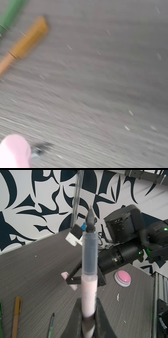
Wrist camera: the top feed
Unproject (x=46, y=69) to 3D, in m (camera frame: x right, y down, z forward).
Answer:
(-0.046, -0.016, 0.268)

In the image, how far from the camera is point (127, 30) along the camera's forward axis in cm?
26.2

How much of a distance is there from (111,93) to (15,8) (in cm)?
16.1

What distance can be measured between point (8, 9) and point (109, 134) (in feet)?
0.63

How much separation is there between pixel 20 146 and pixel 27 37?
207 millimetres

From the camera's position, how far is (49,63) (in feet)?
0.89

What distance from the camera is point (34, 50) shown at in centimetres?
27.8

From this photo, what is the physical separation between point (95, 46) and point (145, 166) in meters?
0.12

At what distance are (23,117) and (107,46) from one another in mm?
121

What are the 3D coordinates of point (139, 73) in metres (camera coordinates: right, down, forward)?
(0.050, -0.010, 0.249)

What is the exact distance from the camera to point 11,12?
28.7cm

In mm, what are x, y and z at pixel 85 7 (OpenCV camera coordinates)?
(-1, -85, 277)

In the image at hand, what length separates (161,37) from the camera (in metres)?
0.25

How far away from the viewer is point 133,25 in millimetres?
262

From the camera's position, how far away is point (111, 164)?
235 millimetres

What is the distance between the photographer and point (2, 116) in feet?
0.87

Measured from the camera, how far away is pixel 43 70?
0.27m
